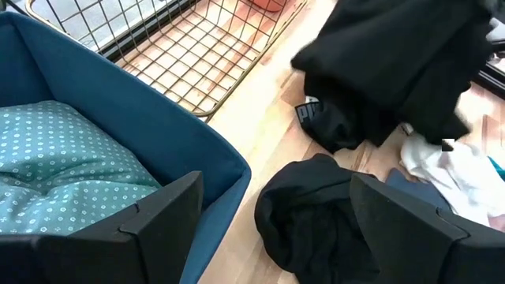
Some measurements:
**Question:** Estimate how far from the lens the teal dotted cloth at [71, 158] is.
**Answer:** It's roughly 234 mm from the lens.

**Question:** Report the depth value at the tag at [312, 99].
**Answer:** It's 447 mm away.

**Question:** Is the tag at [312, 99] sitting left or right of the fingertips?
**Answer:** Right, no doubt.

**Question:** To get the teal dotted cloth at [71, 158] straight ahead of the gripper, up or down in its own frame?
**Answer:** Move down.

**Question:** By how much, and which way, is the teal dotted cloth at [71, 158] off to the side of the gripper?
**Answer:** 180 mm left or so.

